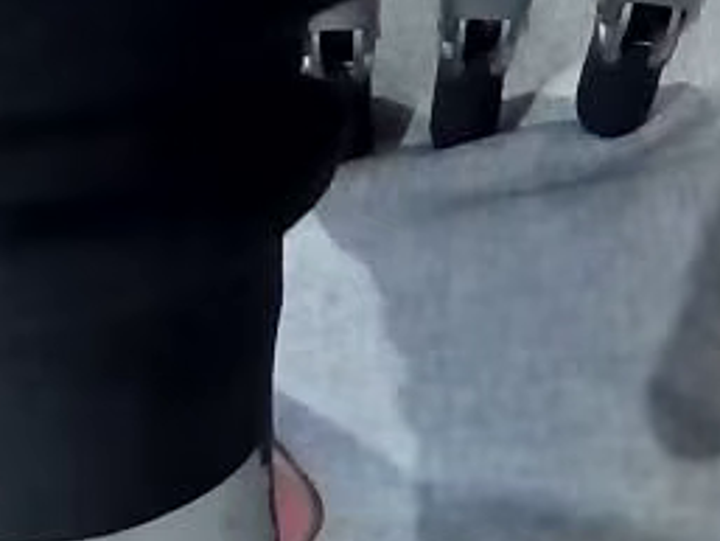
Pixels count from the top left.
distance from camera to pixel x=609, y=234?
6.6 inches
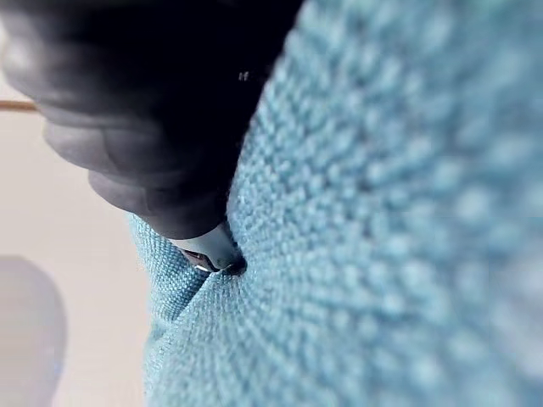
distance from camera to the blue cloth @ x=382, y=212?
1.3 inches
